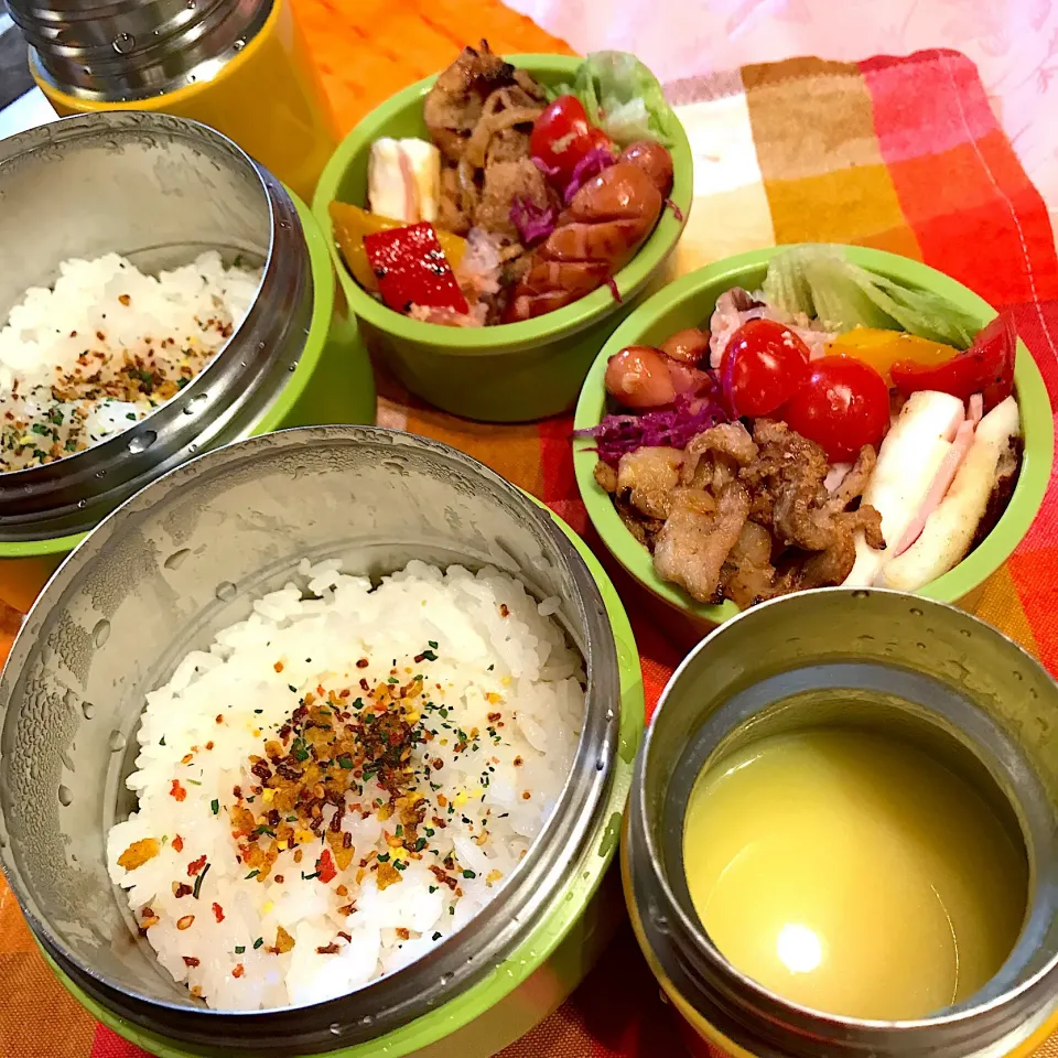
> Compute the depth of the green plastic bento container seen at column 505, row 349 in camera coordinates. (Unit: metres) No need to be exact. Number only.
0.41
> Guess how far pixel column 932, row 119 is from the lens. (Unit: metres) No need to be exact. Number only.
0.49
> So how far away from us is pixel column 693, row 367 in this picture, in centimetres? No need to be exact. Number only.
40
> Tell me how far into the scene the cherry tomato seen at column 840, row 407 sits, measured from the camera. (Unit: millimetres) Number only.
377
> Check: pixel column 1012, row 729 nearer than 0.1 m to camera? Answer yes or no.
no
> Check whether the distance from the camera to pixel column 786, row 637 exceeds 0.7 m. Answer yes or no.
no
